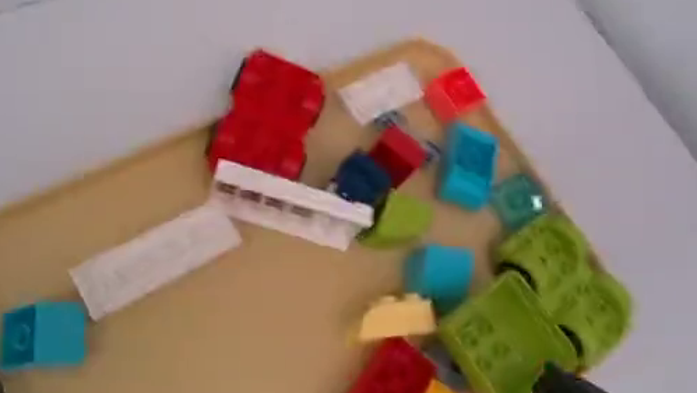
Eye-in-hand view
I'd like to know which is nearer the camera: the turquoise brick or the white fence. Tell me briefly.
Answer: The turquoise brick is nearer the lens.
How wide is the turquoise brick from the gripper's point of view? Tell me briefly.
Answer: Around 4.4 centimetres, I'd say.
